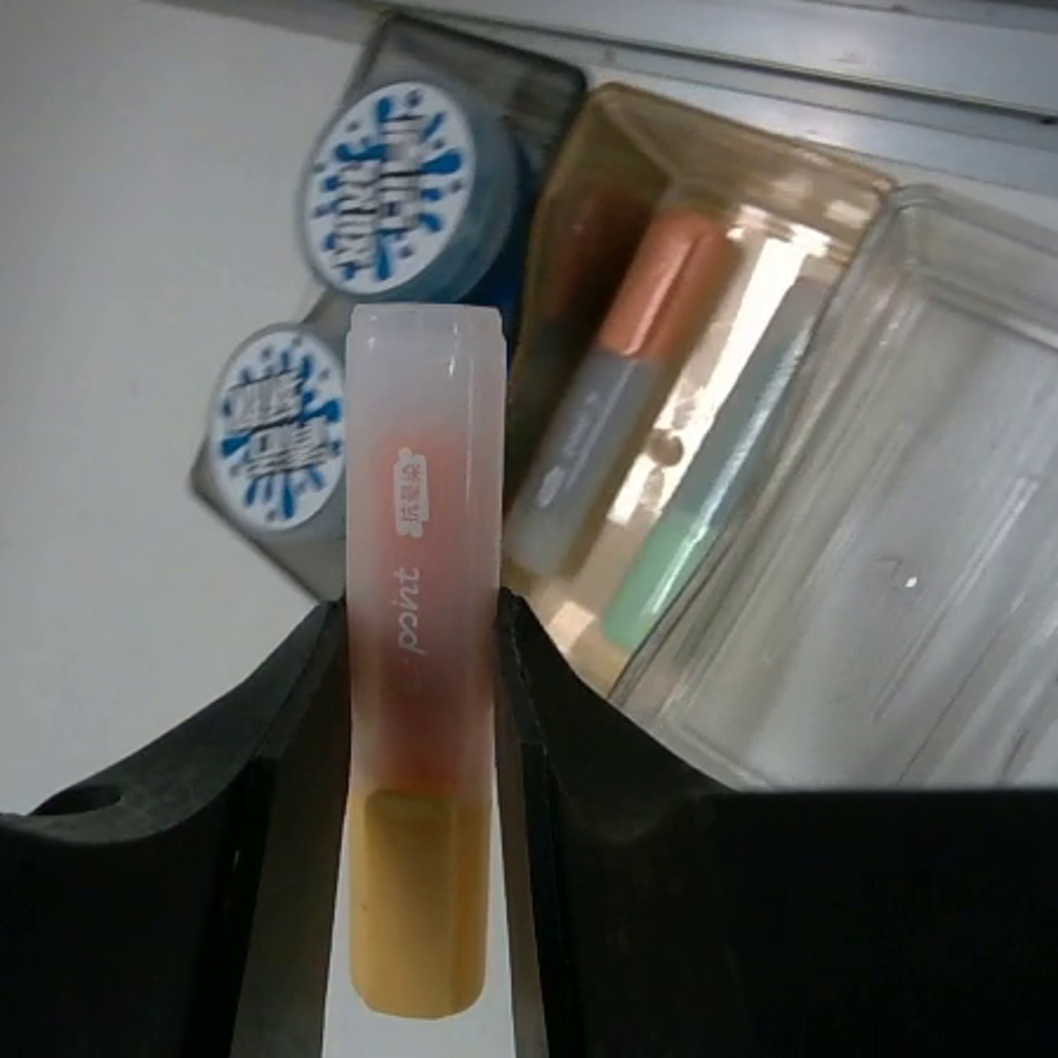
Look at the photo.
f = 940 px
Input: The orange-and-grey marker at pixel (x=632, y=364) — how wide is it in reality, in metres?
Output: Best guess: 0.026 metres.
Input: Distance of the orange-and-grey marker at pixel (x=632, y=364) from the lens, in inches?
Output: Somewhere near 10.6 inches.
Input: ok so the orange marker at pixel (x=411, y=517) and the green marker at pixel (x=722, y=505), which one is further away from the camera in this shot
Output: the green marker
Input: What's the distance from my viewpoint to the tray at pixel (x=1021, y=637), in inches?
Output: Approximately 9.3 inches.
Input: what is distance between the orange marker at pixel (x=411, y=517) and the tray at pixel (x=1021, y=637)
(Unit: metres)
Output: Roughly 0.185 metres.
